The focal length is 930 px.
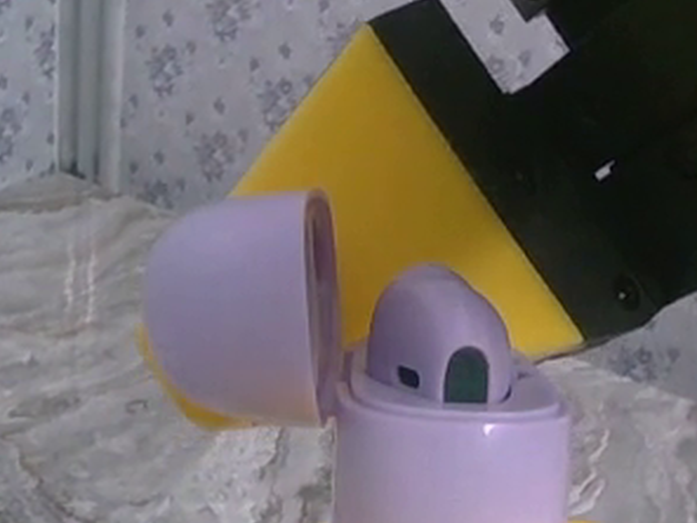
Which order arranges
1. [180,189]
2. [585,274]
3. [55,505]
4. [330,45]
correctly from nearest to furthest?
1. [585,274]
2. [55,505]
3. [330,45]
4. [180,189]

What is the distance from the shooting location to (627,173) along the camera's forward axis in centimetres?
13.1

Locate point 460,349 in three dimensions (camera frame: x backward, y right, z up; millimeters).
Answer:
(-73, 9, -7)

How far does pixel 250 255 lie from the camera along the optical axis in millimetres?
77

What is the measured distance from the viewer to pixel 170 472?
510 millimetres

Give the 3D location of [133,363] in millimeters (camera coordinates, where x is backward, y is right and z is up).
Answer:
(-590, -134, -64)

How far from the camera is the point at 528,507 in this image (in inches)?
2.82

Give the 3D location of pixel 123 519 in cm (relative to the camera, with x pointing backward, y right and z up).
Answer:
(-47.4, -11.2, -13.0)

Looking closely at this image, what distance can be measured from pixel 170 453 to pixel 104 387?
7.1 centimetres

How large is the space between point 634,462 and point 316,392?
539 millimetres

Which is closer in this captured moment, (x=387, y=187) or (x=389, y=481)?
(x=389, y=481)

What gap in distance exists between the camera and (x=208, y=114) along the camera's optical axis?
82.4 cm

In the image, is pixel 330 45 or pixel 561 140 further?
pixel 330 45

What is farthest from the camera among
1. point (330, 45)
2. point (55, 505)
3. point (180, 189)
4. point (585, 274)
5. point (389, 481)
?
point (180, 189)

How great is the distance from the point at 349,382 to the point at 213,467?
0.458 meters

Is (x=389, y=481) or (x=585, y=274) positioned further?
(x=585, y=274)

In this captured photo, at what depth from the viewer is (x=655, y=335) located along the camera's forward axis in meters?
0.695

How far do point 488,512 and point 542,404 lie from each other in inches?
0.40

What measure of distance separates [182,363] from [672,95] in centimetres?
7.6

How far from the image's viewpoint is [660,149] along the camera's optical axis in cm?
12.7

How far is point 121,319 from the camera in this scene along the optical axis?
63.2cm

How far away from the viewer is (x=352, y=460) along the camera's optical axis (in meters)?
0.074
